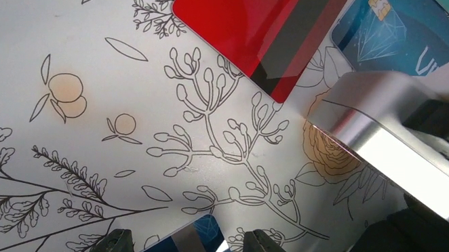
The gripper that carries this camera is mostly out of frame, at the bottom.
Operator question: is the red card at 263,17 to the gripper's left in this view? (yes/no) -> no
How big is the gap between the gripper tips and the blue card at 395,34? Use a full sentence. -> Measured at the fingertips, my distance to the blue card at 395,34 is 12.3 centimetres.
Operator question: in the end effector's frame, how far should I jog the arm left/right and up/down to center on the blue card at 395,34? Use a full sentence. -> The alignment correction needed for the blue card at 395,34 in the gripper's frame is 8.9 centimetres to the right and 5.9 centimetres up.
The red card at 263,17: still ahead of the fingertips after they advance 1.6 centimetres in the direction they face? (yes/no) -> yes
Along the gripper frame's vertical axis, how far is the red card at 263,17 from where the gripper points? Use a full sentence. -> The gripper's vertical error to the red card at 263,17, expressed in its own frame, is 6.7 centimetres up.
